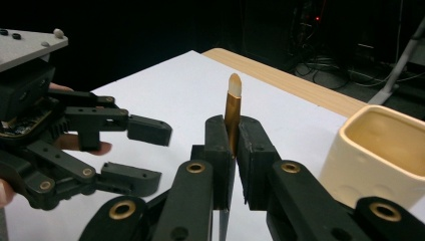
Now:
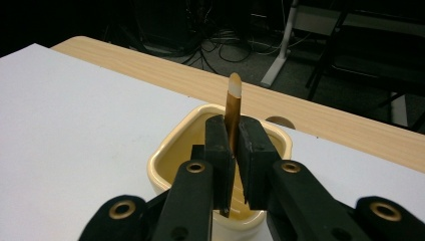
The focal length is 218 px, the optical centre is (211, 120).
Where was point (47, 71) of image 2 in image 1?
[203, 70]
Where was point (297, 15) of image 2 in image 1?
[416, 48]
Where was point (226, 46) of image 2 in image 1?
[321, 72]
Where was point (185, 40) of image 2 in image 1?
[282, 62]
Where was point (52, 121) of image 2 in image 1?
[212, 104]
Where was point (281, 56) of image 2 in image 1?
[385, 90]
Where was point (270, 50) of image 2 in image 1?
[371, 82]
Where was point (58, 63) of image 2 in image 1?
[209, 66]
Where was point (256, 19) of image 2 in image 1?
[359, 49]
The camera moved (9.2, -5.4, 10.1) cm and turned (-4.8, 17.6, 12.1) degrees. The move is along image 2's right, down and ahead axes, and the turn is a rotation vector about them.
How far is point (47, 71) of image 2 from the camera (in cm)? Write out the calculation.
Match in image 1: (203, 70)
Lens distortion: small
Corrected for the turn = (203, 70) rotated by (4.8, -17.6, -12.1) degrees = (119, 57)
Parallax in x = 119 - 47 = 72 px
Pixels from centre = 119 - 211 = -92 px
Depth = (focal length * move right - pixels from centre * move ahead) / parallax = (218 * 9.2 - (-92) * 10.1) / 72 = (2005.6 - (-929.2)) / 72 = 2934.8 / 72 = 40.8 cm
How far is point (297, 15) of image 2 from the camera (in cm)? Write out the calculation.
Match in image 1: (416, 48)
Lens distortion: small
Corrected for the turn = (416, 48) rotated by (4.8, -17.6, -12.1) degrees = (304, 14)
Parallax in x = 304 - 297 = 7 px, too small to triangulate
Estimated depth ≈ 133.7 cm
